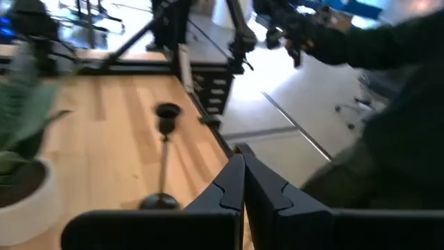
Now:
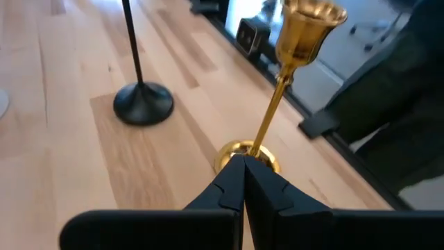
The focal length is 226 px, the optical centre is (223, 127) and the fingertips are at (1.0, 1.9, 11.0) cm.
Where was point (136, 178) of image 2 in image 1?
out of view
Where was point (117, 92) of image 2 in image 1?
[141, 200]
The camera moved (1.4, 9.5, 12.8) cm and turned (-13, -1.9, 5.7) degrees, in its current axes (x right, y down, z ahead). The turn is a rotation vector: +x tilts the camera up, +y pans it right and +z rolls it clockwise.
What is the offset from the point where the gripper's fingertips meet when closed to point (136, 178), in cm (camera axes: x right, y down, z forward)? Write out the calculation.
In image 1: out of view, so can't triangulate
Depth by eye ≈ 22.9 cm
Right of the camera = (x - centre x) · depth / focal length = (136 - 223) · 22.9 / 226 = -8.8 cm
Down from the camera = (y - centre y) · depth / focal length = (178 - 127) · 22.9 / 226 = 5.2 cm
From the fingertips = (right, down, depth) - fingertips = (-8.8, 5.2, 22.9) - (1.0, 1.9, 11.0) = (-9.8, 3.3, 11.9) cm
Would the fingertips close on that exact spot? no
